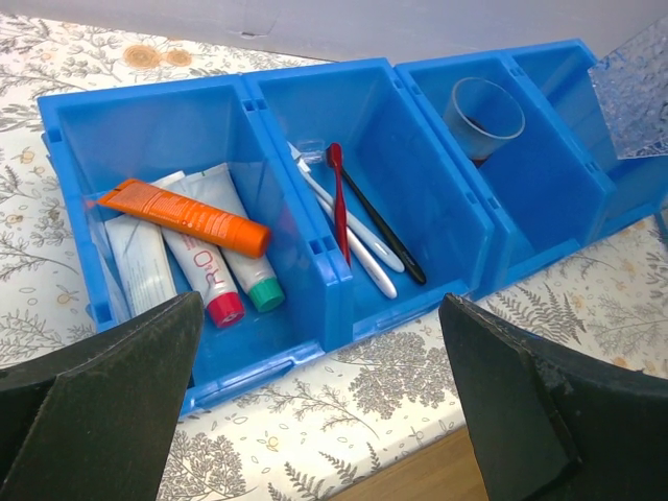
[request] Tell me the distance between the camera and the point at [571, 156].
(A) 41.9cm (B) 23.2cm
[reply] (A)
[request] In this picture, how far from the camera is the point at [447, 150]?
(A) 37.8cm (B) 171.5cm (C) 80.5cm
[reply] (A)
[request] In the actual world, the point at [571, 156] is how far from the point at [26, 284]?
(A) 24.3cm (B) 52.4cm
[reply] (B)
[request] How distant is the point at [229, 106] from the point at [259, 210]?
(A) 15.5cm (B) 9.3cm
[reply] (B)
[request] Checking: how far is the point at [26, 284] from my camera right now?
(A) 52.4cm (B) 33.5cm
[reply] (B)
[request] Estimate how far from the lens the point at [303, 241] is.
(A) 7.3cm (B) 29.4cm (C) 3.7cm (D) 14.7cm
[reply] (B)
